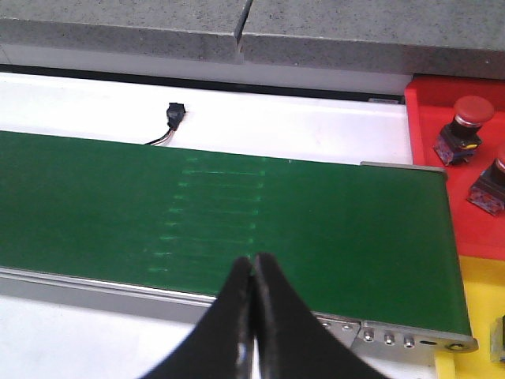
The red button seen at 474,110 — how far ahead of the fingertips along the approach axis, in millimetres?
Around 299mm.
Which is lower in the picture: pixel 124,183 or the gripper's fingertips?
The gripper's fingertips.
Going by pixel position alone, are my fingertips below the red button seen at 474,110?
Yes.
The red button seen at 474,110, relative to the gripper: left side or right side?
Right.
